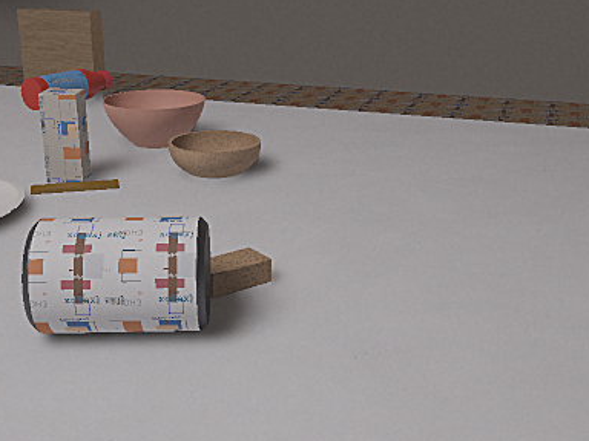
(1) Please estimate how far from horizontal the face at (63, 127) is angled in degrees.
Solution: 90
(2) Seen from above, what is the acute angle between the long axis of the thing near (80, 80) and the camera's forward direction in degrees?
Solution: 32
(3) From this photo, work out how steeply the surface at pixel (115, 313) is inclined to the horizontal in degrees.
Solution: 73
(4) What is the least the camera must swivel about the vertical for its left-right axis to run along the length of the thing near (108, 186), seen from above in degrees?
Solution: 15
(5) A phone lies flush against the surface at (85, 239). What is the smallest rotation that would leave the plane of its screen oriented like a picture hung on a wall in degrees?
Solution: 60
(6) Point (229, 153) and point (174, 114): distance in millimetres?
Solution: 136
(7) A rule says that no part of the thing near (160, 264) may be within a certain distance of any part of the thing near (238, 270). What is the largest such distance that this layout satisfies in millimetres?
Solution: 7
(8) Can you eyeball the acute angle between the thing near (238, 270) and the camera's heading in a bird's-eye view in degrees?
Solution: 53
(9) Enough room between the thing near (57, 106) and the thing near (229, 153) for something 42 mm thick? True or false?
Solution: true
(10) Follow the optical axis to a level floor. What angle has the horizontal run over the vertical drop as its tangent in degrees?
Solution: 70
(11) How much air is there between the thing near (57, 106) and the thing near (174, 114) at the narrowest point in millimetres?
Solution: 86
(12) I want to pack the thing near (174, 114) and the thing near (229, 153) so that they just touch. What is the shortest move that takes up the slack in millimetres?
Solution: 39
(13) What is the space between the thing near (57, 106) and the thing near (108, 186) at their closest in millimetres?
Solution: 8
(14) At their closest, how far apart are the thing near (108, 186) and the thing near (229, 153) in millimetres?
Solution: 62
